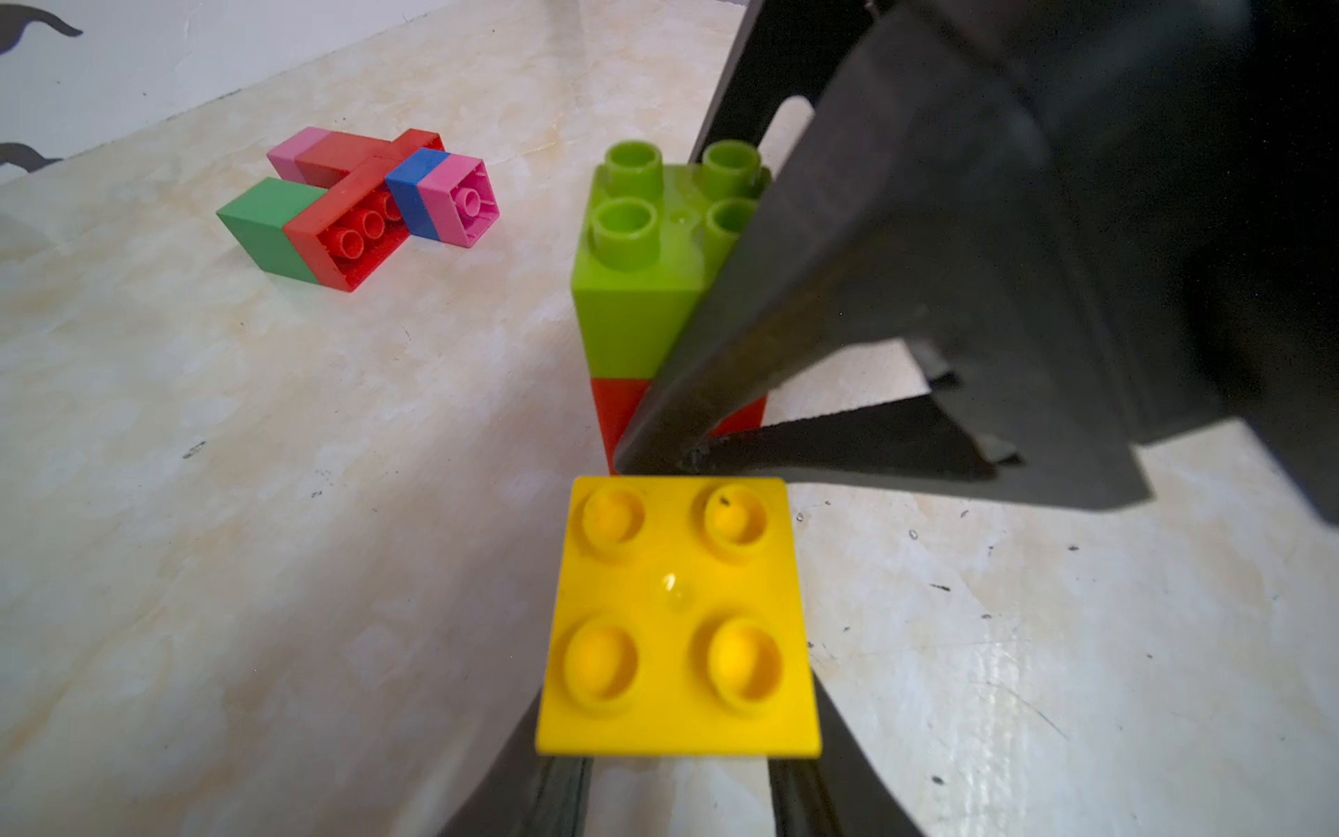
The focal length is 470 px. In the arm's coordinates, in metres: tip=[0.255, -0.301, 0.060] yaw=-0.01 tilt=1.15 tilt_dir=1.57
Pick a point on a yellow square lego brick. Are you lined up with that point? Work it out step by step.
Yellow square lego brick: at (676, 614)
Spot straight below the gripper: (675, 666)
Error right in the image ≈ 0.001 m
Error up in the image ≈ -0.003 m
Image right, in the arm's axes = (cos(yaw), sin(yaw)) = (cos(-0.01), sin(-0.01)) = (1.000, -0.010)
Image up, in the arm's axes = (-sin(yaw), cos(yaw)) = (0.010, 1.000)
Move = error right * image right + error up * image up = 0.001 * (1.000, -0.010) + (-0.003) * (0.010, 1.000) = (0.001, -0.003) m
Goal = tip + move = (0.255, -0.301) + (0.001, -0.003) = (0.256, -0.304) m
Distance to move = sqrt(0.001^2 + (-0.003)^2) = 0.003 m
Lined up (within 0.02 m)? 0.003 < 0.02, so yes
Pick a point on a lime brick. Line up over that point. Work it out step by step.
Lime brick: at (645, 266)
Spot straight below the gripper: (675, 666)
Error right in the image ≈ -0.003 m
Error up in the image ≈ 0.035 m
Image right, in the arm's axes = (cos(yaw), sin(yaw)) = (cos(-0.01), sin(-0.01)) = (1.000, -0.010)
Image up, in the arm's axes = (-sin(yaw), cos(yaw)) = (0.010, 1.000)
Move = error right * image right + error up * image up = -0.003 * (1.000, -0.010) + 0.035 * (0.010, 1.000) = (-0.003, 0.035) m
Goal = tip + move = (0.255, -0.301) + (-0.003, 0.035) = (0.252, -0.266) m
Distance to move = sqrt((-0.003)^2 + 0.035^2) = 0.035 m
Already lined up (within 0.02 m)? 0.035 >= 0.02, so no
